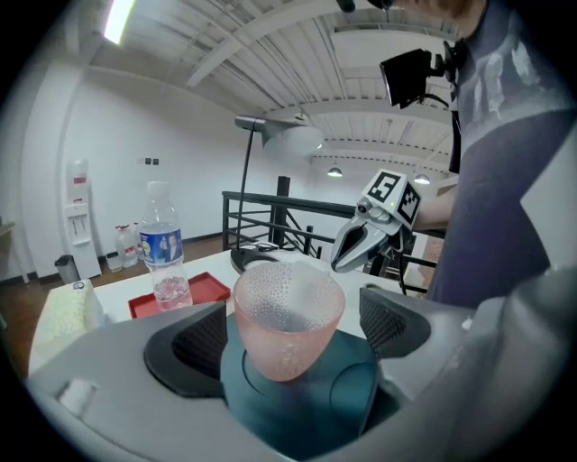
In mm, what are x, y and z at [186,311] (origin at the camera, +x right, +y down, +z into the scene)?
(-51, 40, 49)

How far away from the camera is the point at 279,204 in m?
1.000

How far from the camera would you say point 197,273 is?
32.4cm

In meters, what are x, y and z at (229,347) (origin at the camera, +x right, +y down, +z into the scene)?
(-0.067, 0.129, 0.111)

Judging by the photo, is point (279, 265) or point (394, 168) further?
point (394, 168)

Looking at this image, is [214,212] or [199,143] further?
[214,212]

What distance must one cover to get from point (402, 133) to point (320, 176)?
313.7 centimetres

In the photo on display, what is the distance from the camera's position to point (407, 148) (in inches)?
109.76

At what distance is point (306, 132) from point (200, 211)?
102.63 inches

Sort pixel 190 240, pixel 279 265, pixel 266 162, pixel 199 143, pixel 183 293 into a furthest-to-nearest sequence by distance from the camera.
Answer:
1. pixel 266 162
2. pixel 190 240
3. pixel 199 143
4. pixel 183 293
5. pixel 279 265

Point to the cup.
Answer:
(288, 316)

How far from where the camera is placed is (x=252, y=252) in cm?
48.2

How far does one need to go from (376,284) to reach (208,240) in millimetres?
2810

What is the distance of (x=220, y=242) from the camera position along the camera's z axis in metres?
2.483

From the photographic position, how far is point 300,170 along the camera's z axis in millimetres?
4771

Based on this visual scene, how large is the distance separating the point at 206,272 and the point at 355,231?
0.366 metres

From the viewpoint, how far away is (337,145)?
362.2 cm

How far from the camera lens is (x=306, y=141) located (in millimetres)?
287
